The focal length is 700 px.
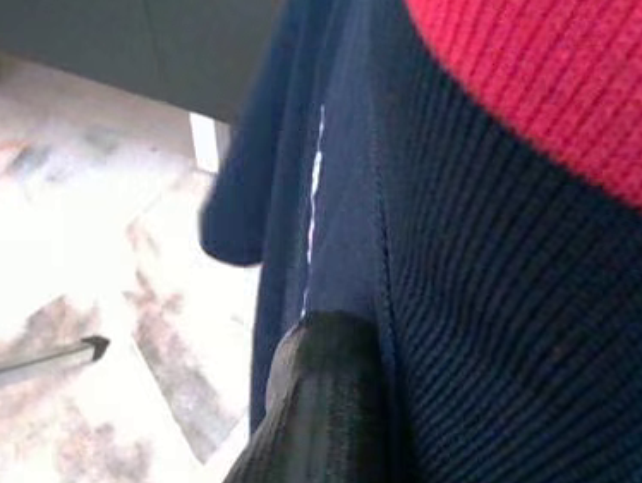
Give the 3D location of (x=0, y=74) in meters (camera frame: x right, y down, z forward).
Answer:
(-0.490, -0.254, 1.130)

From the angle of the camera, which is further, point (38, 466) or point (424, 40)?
point (38, 466)

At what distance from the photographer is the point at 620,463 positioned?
0.168 ft

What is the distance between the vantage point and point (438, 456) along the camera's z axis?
0.061 meters

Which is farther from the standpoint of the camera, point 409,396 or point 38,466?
point 38,466

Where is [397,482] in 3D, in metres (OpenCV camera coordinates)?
(0.008, 0.024, 0.066)

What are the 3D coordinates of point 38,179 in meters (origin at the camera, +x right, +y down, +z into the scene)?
(-0.397, -0.086, 1.025)

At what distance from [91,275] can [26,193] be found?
172mm

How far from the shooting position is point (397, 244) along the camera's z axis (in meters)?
0.064

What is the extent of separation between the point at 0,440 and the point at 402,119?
2.896ft

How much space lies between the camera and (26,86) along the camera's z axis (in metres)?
1.119

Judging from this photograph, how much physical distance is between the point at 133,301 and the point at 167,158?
0.783ft

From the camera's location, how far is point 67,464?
2.640ft

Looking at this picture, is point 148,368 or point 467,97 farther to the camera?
point 148,368

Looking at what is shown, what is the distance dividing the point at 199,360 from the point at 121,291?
0.147 m

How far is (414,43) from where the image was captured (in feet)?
0.197

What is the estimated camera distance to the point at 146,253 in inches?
37.87

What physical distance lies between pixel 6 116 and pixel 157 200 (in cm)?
27.8

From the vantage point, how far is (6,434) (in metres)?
0.826

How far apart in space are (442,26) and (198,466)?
80.8cm

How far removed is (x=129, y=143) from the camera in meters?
1.064
